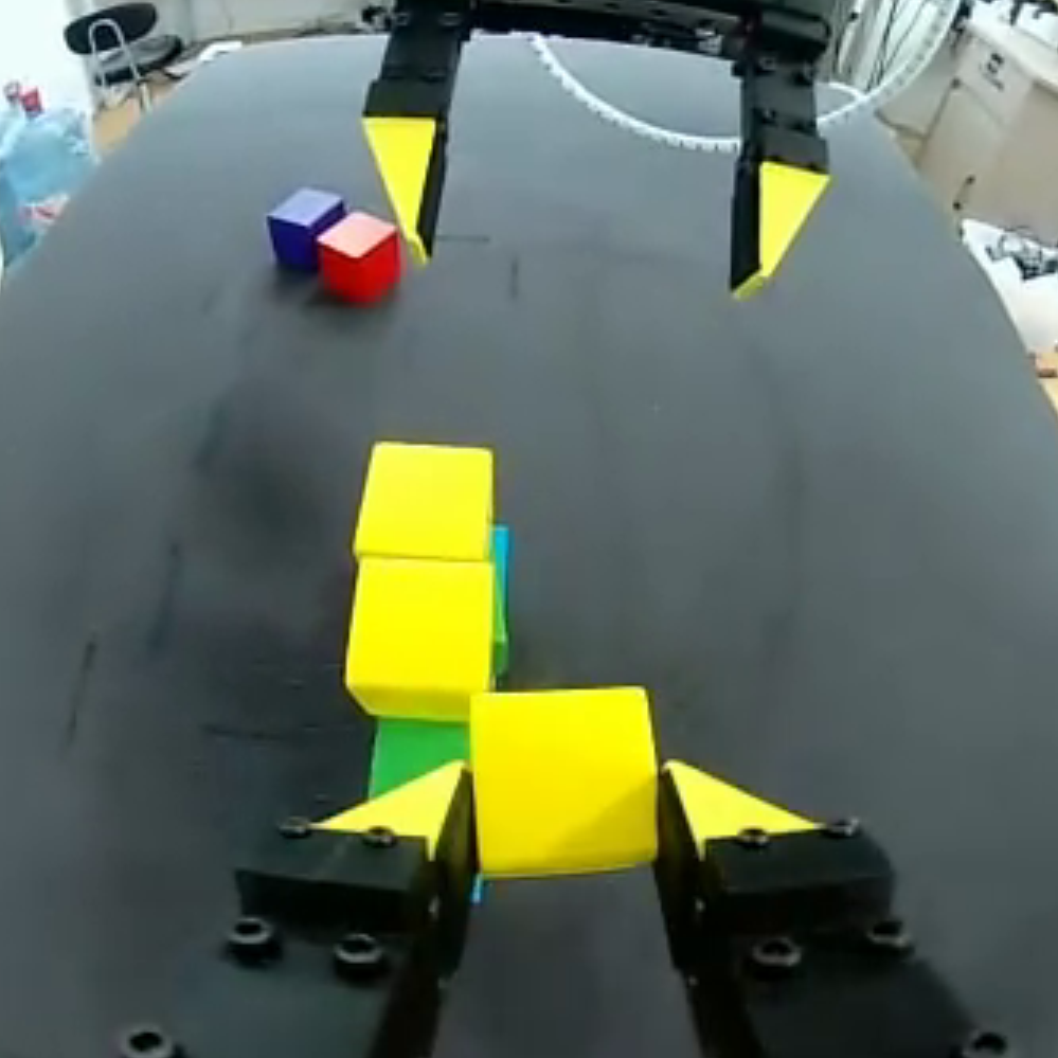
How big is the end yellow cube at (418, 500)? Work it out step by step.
True size ≈ 3.1 cm
Opposite edges: (365, 499), (492, 503)
Size in pixels = sqrt((492 - 365)^2 + (503 - 499)^2) = 127 px
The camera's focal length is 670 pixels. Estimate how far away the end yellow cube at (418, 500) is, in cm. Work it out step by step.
Depth = focal length * true size / size in pixels = 670 * 3.1 / 127 = 16.4 cm
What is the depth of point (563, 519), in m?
0.262
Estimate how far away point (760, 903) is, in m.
0.065
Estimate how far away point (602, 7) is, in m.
0.166
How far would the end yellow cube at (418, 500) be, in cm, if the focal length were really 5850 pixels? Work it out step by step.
Depth = focal length * true size / size in pixels = 5850 * 3.1 / 127 = 142.8 cm
